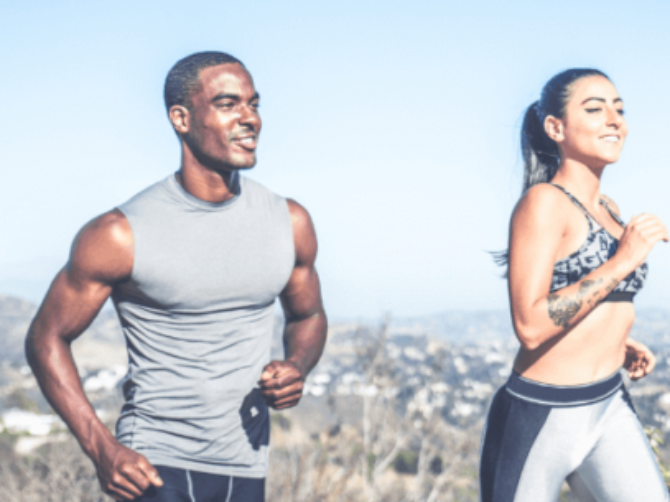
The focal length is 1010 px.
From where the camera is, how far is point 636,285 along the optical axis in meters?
2.95

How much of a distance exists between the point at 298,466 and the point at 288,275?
414 centimetres

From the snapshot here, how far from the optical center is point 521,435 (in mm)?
2885

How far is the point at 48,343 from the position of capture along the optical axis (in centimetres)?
290

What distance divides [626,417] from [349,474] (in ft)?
14.7

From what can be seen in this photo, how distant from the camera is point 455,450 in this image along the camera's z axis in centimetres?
906

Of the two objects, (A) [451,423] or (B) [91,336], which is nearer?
(A) [451,423]

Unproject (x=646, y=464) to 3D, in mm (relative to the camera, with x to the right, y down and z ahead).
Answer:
(927, 638, 2884)

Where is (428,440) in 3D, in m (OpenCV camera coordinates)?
(0.86, 1.72, 9.00)

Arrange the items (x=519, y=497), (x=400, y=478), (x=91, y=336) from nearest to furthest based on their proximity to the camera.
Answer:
1. (x=519, y=497)
2. (x=400, y=478)
3. (x=91, y=336)

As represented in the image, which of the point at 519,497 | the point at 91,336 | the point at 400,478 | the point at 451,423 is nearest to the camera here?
the point at 519,497

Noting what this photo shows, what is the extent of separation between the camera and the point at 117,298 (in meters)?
2.97

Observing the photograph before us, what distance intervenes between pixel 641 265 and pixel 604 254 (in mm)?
122

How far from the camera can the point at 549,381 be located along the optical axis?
113 inches

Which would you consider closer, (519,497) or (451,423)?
(519,497)

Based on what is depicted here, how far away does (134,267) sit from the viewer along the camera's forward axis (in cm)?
287

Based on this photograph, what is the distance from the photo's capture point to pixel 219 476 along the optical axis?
2.93 metres

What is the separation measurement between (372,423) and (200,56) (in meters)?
6.37

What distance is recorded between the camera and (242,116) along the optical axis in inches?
118

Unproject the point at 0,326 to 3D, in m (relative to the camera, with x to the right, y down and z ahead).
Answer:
(-21.84, 5.15, 69.44)

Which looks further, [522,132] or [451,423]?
[451,423]

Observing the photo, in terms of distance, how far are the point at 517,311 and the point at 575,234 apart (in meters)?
0.33

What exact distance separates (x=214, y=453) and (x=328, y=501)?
3.90 meters
